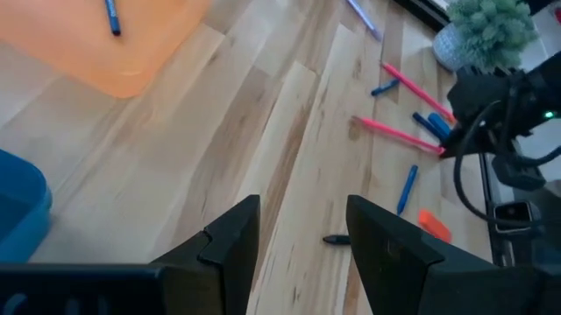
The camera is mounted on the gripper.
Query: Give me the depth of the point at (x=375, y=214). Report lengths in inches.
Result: 3.4in
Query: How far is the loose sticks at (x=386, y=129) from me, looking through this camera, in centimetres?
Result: 39.7cm
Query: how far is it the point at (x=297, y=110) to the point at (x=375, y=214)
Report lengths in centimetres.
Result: 26.6cm
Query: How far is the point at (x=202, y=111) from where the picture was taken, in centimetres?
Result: 28.4cm
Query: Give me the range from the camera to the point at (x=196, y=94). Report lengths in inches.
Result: 11.4in
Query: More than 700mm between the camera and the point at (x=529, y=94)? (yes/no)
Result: No
